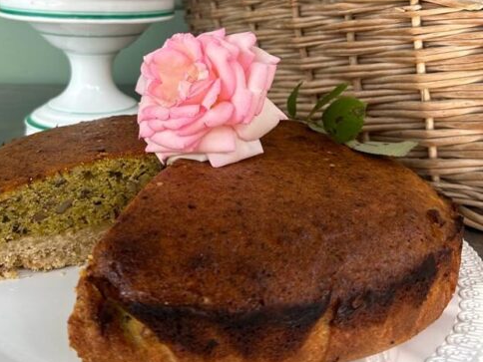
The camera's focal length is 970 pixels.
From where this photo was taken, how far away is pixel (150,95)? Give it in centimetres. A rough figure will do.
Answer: 52 centimetres.
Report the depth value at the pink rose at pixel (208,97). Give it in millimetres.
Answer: 493 millimetres.
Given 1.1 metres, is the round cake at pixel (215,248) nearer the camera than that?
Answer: Yes.
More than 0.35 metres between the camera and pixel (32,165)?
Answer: Yes.
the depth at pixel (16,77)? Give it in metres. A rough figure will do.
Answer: 0.88 metres.
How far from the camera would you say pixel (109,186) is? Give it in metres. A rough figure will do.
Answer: 0.56 metres.
